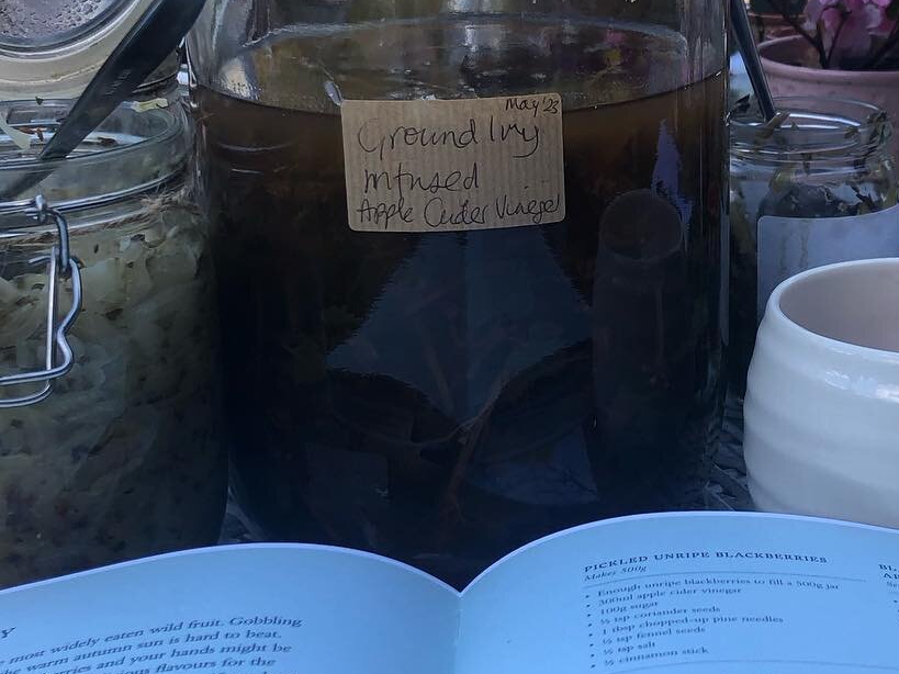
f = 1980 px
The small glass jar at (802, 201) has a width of 7 centimetres.
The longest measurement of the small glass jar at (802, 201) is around 11 centimetres.
